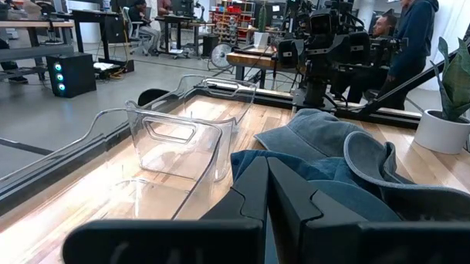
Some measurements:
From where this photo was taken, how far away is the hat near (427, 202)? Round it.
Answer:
That's 26 cm.
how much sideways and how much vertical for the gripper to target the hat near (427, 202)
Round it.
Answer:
I'd say 18 cm right and 11 cm down.
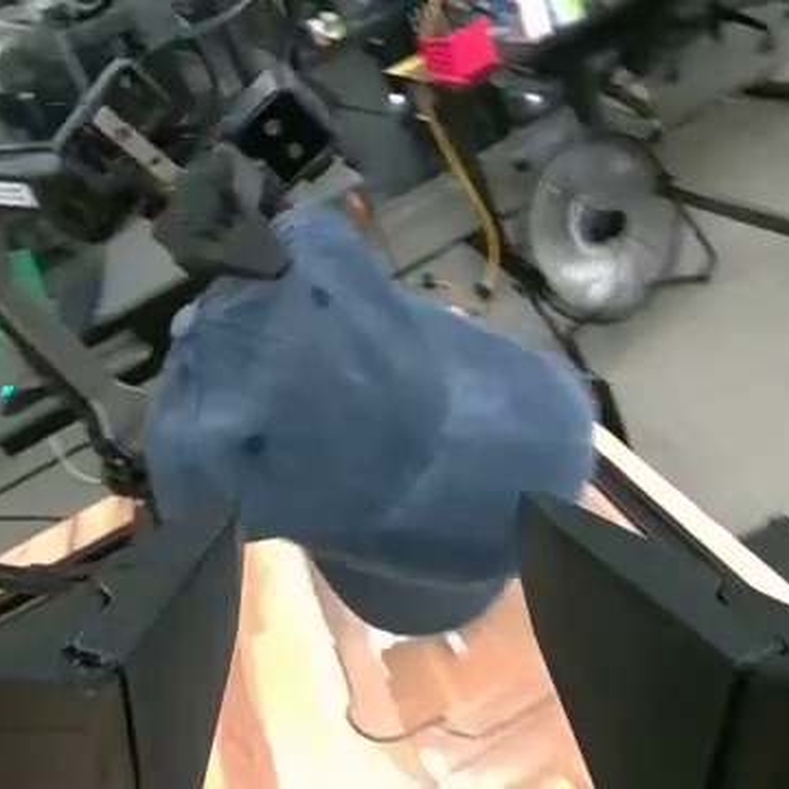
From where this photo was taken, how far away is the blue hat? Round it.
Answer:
That's 30 cm.
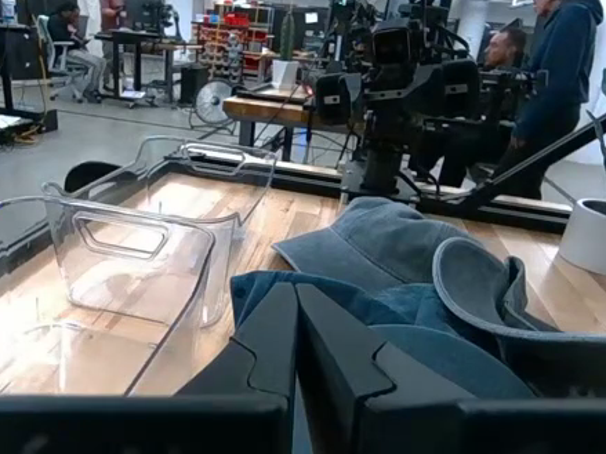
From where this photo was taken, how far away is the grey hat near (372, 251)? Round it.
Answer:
That's 45 cm.
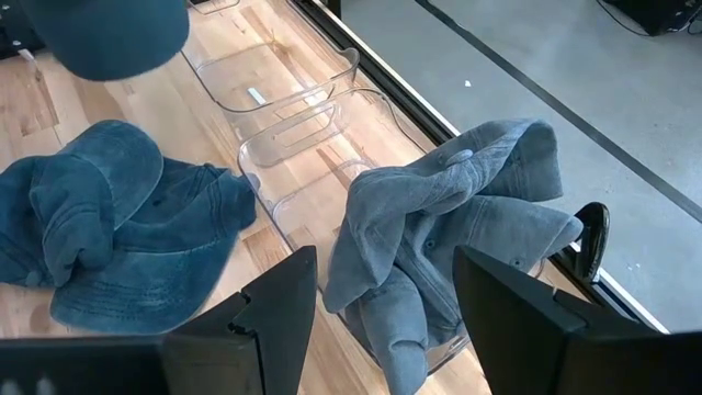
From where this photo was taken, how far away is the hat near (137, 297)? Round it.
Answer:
That's 32 cm.
